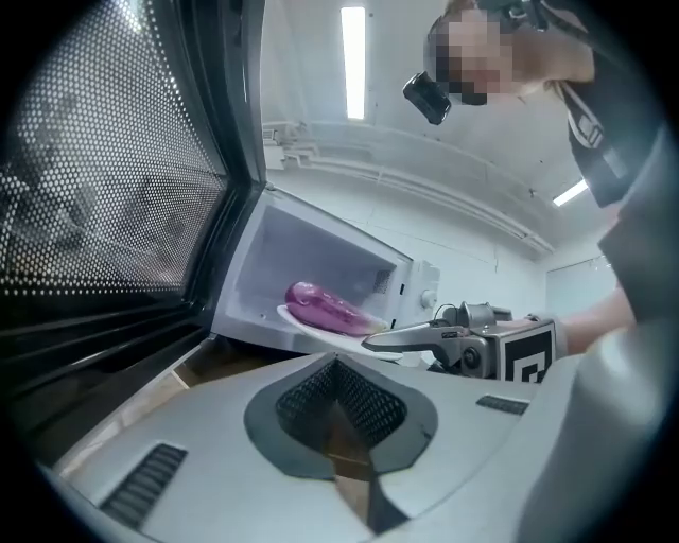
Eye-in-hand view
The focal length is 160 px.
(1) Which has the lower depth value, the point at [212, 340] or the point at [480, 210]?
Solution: the point at [212, 340]
